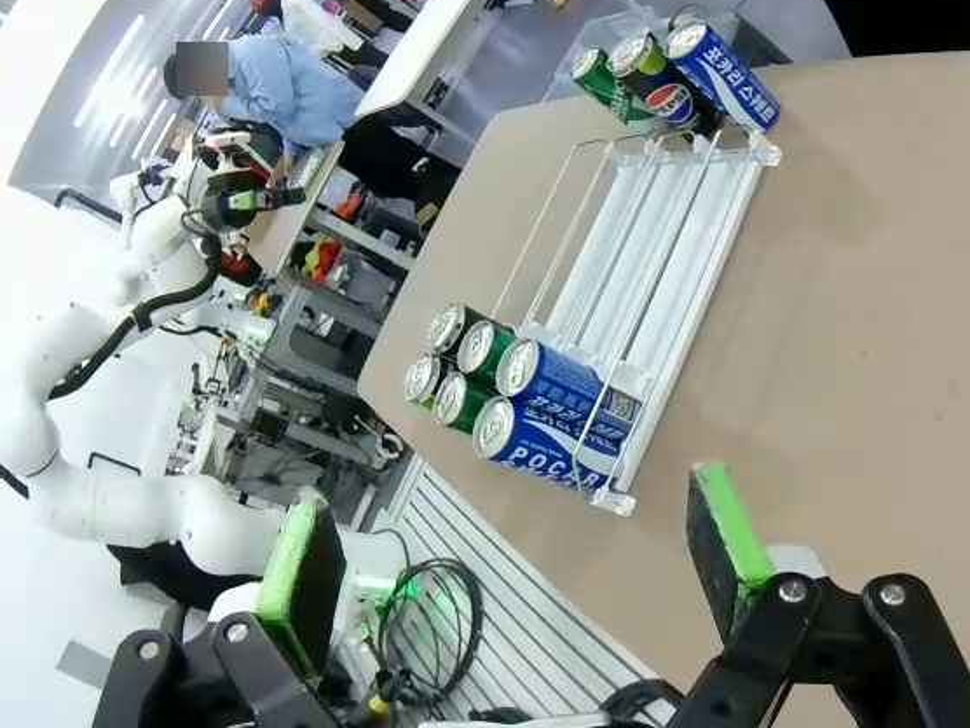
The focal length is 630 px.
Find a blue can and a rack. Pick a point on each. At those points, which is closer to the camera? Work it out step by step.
Blue can: pixel (539, 377), depth ≈ 50.4 cm
Rack: pixel (623, 292), depth ≈ 67.4 cm
Depths: 50.4 < 67.4
Closer to the camera: blue can
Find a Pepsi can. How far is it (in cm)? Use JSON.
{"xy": [639, 65], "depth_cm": 60.9}
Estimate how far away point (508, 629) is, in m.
0.801
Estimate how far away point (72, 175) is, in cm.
425.2
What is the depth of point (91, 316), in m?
0.783
